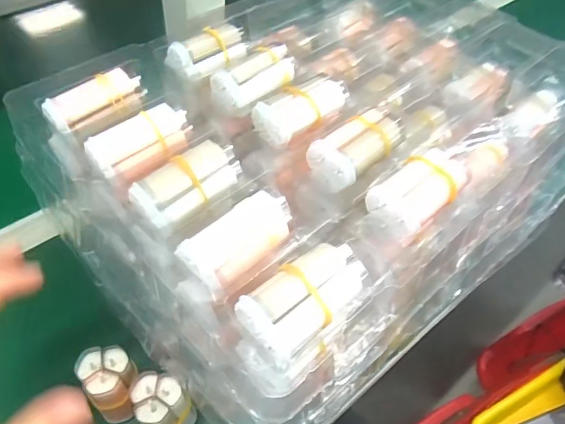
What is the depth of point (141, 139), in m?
0.297
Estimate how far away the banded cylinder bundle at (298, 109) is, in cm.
33.3
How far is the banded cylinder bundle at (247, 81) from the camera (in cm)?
35.3
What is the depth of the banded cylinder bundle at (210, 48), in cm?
37.4
